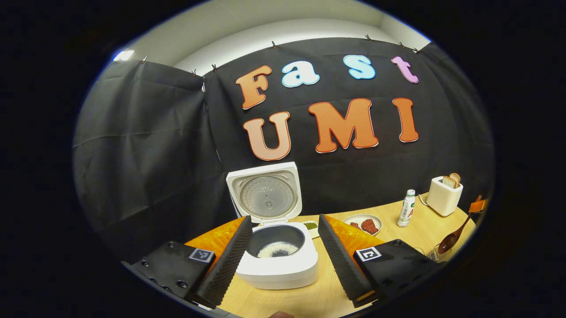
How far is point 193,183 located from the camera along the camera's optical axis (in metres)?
0.72

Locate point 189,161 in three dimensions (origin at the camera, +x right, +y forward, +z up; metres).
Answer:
(-0.567, 0.727, -0.006)

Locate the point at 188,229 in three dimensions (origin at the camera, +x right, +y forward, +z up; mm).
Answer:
(-540, 586, -452)

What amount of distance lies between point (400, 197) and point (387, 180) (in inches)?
6.54

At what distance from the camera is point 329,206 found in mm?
777

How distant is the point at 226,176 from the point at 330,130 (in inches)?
32.42

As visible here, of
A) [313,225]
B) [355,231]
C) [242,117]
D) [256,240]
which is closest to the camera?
[355,231]

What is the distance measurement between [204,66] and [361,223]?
5.811 feet

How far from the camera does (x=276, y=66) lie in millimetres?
743

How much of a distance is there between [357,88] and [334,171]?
0.54 meters

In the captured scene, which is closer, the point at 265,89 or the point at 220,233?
the point at 220,233

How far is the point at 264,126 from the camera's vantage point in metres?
0.85

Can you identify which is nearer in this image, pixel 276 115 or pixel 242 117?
pixel 276 115

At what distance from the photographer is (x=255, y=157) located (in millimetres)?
945

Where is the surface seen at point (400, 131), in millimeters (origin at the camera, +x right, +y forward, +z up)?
(609, 531, 169)

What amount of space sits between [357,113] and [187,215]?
1.13m

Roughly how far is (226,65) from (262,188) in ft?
3.87

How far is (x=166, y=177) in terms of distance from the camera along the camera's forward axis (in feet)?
1.80

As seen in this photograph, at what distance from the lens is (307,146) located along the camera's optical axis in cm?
76.8

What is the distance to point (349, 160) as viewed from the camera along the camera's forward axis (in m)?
0.69

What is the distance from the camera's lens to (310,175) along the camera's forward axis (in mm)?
796

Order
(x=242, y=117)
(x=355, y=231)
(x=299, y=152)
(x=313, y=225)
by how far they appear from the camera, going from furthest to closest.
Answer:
(x=242, y=117)
(x=299, y=152)
(x=313, y=225)
(x=355, y=231)

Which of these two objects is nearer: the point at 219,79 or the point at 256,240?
the point at 256,240
